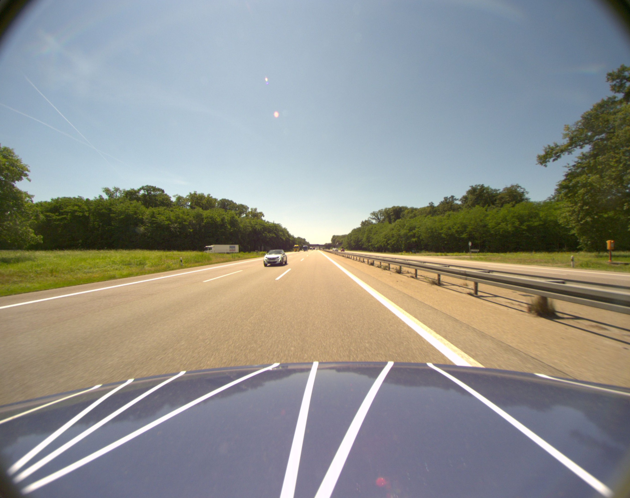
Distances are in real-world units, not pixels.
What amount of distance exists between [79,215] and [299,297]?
272ft

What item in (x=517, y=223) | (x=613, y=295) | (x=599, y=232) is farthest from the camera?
(x=517, y=223)

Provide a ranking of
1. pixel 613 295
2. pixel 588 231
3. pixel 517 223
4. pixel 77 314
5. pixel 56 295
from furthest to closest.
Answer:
pixel 517 223
pixel 588 231
pixel 56 295
pixel 613 295
pixel 77 314

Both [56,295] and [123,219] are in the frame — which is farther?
[123,219]

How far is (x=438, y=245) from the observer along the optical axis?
7345cm

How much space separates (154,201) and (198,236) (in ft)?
68.1

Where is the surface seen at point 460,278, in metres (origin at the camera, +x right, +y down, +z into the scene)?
(4.47, 0.85, 6.87)

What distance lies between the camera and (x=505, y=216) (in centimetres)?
6173

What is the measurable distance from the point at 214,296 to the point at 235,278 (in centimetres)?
542

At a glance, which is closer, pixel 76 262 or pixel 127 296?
pixel 127 296

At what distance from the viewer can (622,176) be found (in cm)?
2364

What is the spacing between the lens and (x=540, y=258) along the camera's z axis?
2744cm

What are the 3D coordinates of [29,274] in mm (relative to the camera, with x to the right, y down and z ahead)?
(-17788, 1455, 13720)

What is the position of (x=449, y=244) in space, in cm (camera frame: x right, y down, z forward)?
(4266, -207, 7102)

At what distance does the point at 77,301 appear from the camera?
317 inches

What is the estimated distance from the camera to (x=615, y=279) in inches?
481

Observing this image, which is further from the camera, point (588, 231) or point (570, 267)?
point (588, 231)

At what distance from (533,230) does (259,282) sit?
254 feet

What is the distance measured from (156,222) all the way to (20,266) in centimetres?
5621

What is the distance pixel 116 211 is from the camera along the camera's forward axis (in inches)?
2514

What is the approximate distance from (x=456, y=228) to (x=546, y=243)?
21411mm

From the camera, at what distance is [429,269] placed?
337 inches

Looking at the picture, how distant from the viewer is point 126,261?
22.0 metres
